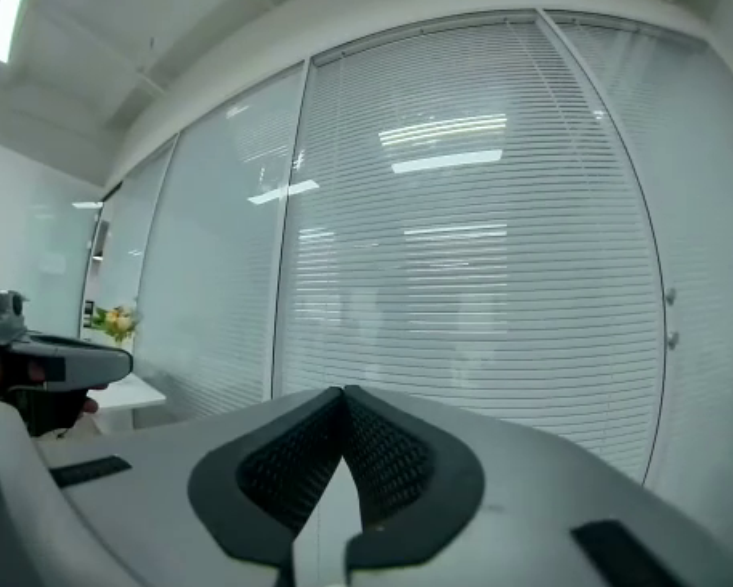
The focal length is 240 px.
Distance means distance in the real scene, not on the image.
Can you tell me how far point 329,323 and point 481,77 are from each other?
2.680 ft

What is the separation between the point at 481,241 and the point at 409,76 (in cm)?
56.4

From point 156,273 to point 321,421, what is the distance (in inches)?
50.47

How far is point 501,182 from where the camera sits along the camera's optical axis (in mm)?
494

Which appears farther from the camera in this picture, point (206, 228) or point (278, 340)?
point (206, 228)

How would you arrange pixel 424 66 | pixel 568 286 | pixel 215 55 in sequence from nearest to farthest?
1. pixel 568 286
2. pixel 424 66
3. pixel 215 55

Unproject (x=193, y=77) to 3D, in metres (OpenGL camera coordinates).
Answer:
(-1.153, 1.400, -0.997)

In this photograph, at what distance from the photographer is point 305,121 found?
67.9cm

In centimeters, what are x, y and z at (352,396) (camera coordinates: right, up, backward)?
(-0.5, -4.2, -9.5)

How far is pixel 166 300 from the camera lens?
875 millimetres

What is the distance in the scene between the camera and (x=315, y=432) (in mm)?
83

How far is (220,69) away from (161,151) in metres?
0.607

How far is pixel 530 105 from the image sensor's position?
0.458 metres

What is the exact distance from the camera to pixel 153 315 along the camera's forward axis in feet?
2.991

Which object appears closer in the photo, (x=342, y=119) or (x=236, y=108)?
(x=342, y=119)

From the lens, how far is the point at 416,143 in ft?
1.839

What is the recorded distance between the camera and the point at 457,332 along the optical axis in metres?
0.523

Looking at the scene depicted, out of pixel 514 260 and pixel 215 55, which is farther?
pixel 215 55

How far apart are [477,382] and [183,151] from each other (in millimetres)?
1554

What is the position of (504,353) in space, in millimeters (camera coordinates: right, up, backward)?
(296, -135, -489)

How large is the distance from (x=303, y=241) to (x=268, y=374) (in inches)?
15.62

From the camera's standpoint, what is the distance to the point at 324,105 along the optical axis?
659 mm

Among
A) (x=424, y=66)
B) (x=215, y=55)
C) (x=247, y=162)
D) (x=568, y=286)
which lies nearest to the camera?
(x=568, y=286)
